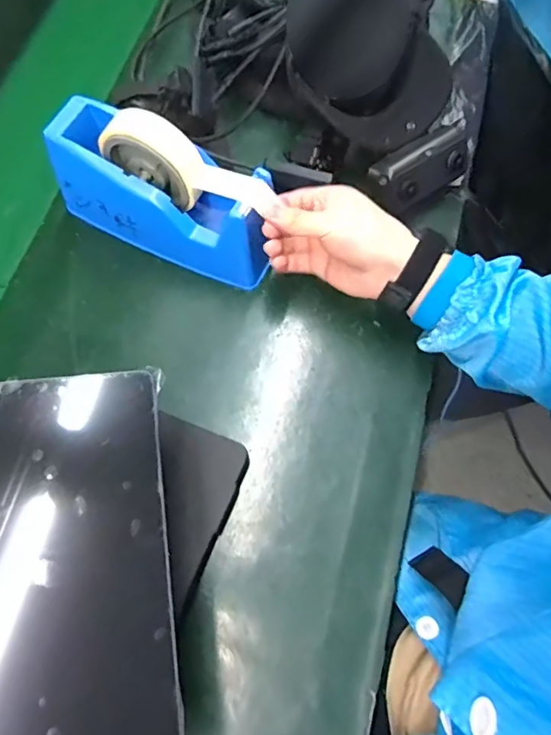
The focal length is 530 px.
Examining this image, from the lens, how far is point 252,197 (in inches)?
16.45

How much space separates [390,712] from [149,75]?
0.676 m

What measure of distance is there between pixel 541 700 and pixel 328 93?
49.9 centimetres

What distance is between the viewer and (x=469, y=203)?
1.705 ft

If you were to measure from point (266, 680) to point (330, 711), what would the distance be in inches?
1.92

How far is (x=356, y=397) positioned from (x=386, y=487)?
3.13 inches

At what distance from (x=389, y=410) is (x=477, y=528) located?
0.175m

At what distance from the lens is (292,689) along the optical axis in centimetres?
37.8

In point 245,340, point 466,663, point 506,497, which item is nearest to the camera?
point 466,663

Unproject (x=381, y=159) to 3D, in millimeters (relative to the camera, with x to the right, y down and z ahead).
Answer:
(97, -191, 478)

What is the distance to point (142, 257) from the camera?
0.495 m

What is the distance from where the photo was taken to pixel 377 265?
39.8 cm

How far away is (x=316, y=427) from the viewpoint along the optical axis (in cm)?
45.2

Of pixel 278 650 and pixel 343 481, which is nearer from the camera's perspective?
pixel 278 650

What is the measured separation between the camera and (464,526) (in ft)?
1.726

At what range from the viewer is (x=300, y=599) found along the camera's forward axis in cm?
39.9

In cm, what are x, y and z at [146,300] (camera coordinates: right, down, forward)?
(-11.9, -6.2, 48.6)

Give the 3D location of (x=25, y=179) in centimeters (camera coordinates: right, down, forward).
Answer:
(-26.9, -20.3, 57.0)

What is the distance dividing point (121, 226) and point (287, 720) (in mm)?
418

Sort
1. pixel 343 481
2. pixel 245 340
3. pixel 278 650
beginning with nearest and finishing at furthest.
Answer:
pixel 278 650
pixel 343 481
pixel 245 340

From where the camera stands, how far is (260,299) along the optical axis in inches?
19.09

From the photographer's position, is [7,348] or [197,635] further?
[7,348]

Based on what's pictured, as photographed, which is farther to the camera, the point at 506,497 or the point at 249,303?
the point at 506,497
